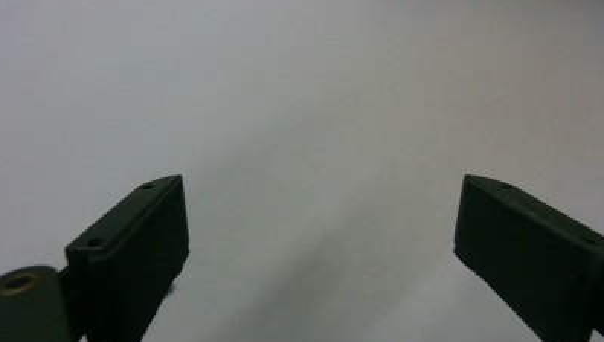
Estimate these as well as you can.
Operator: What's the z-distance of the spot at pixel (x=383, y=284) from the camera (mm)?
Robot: Approximately 148mm
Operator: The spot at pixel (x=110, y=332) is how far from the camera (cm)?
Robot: Approximately 6.5cm
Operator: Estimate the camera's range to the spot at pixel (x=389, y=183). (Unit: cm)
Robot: Approximately 17.4cm
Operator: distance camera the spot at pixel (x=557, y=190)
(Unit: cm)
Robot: Approximately 16.9cm
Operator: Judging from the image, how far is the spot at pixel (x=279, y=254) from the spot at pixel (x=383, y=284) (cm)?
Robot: Approximately 4.9cm
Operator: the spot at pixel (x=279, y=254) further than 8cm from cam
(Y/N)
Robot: Y
